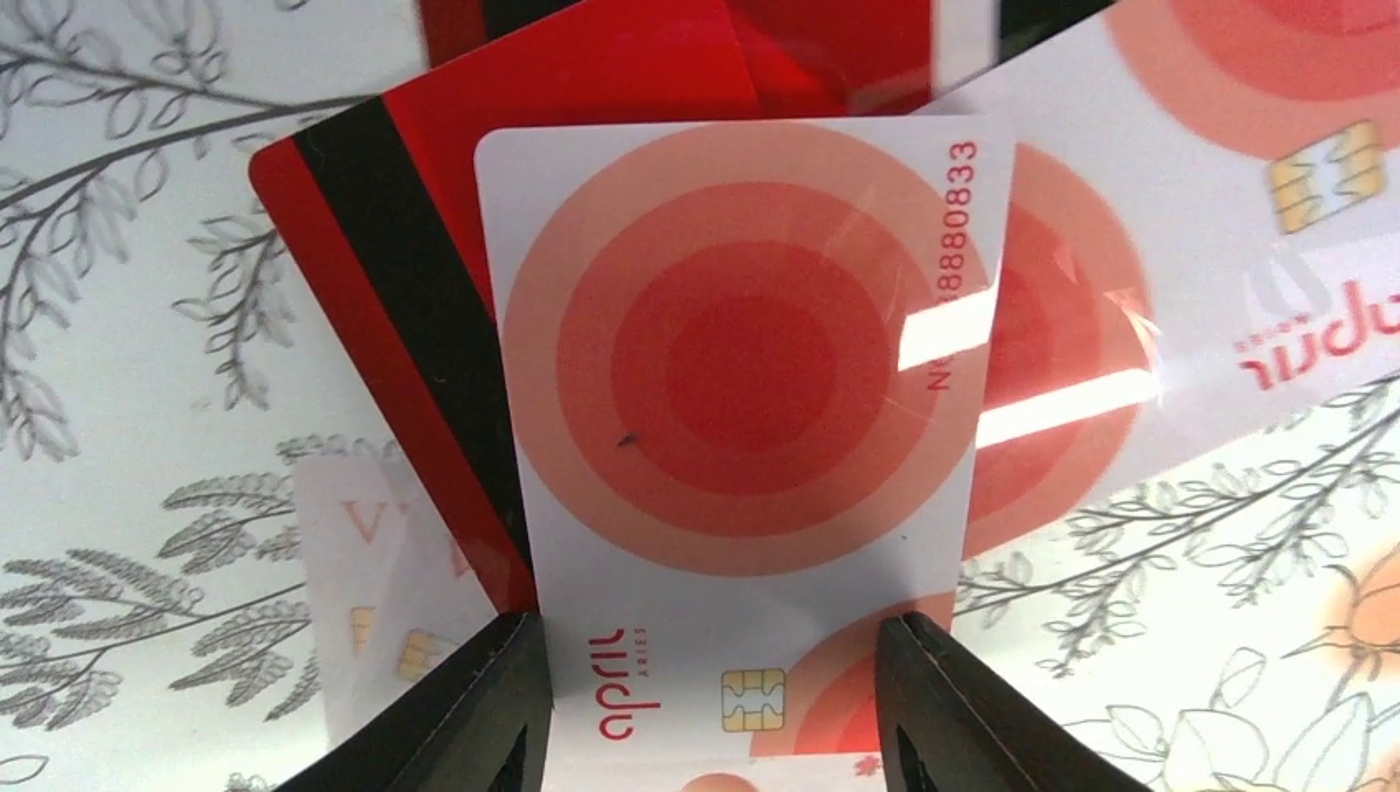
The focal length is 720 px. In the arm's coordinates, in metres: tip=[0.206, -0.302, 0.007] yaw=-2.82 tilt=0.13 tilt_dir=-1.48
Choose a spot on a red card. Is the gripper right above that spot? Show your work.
Red card: at (367, 182)
Going straight down, the gripper lands at: (716, 651)
Error right in the picture ~ -0.038 m
Error up in the picture ~ 0.061 m
Picture right, in the arm's axes = (cos(yaw), sin(yaw)) = (cos(-2.82), sin(-2.82)) = (-0.949, -0.316)
Picture up, in the arm's axes = (-sin(yaw), cos(yaw)) = (0.316, -0.949)
Move = error right * picture right + error up * picture up = -0.038 * (-0.949, -0.316) + 0.061 * (0.316, -0.949) = (0.055, -0.046) m
Target = tip + move = (0.206, -0.302) + (0.055, -0.046) = (0.261, -0.348) m
Length of the move = sqrt(0.055**2 + (-0.046)**2) = 0.072 m
Lined up (within 0.02 m)? 0.072 >= 0.02, so no
